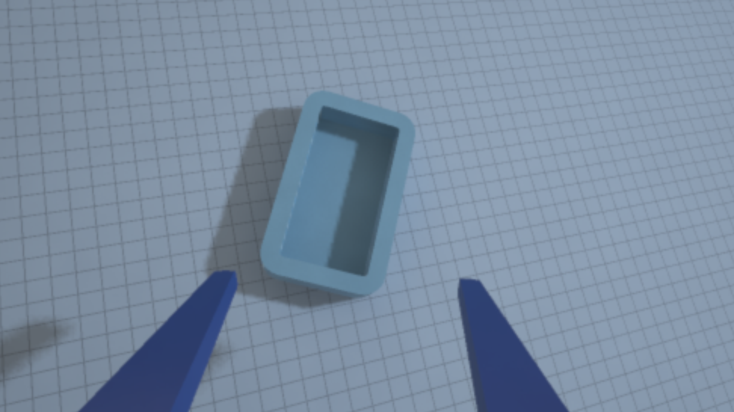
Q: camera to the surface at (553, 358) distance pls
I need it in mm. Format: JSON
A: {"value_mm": 226}
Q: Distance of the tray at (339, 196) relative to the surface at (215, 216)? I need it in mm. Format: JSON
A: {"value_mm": 57}
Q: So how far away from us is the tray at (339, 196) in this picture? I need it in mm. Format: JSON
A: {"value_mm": 226}
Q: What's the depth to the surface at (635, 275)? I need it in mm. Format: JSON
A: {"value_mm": 246}
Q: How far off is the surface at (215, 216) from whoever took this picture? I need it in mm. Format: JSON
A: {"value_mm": 217}
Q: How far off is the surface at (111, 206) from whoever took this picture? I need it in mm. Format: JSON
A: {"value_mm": 210}
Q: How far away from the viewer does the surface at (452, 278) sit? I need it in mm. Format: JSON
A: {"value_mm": 228}
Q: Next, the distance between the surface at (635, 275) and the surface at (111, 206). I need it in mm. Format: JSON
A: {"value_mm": 261}
